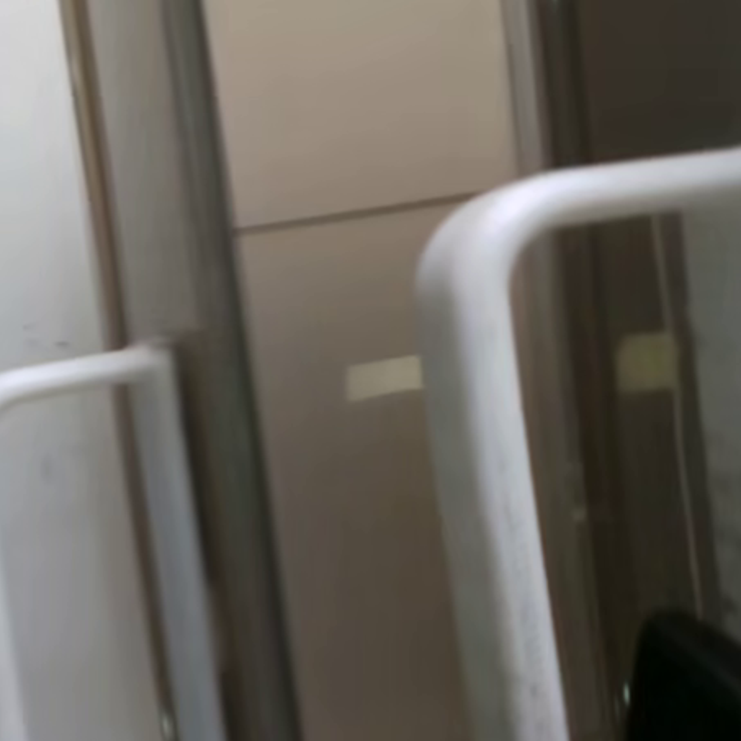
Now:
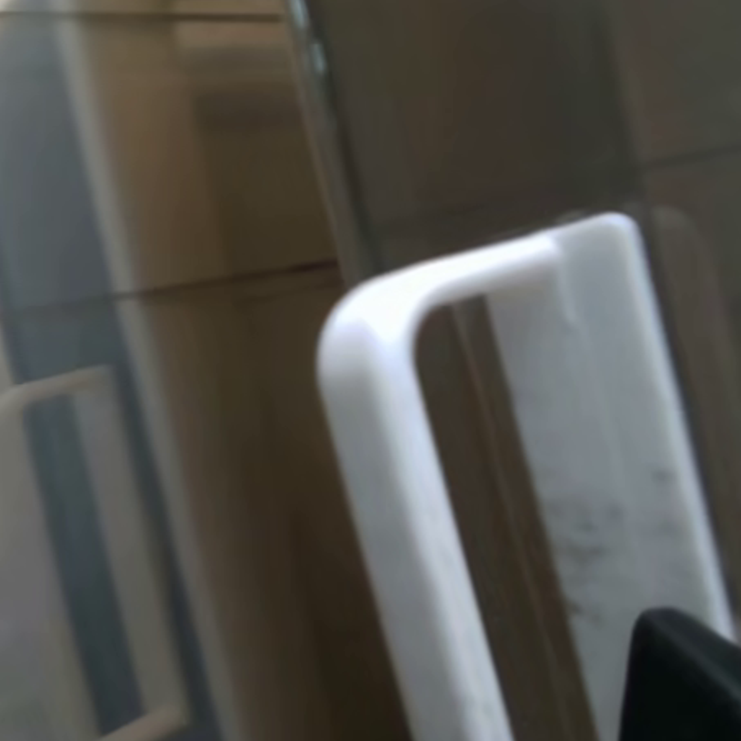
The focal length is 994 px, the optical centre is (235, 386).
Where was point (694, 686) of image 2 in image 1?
on the gripper
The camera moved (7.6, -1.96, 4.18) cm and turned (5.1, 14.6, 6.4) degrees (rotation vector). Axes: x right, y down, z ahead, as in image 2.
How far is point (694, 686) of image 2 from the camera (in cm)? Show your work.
Match in image 1: it moves with the camera, so can't triangulate
Depth by eye ≈ 10.1 cm
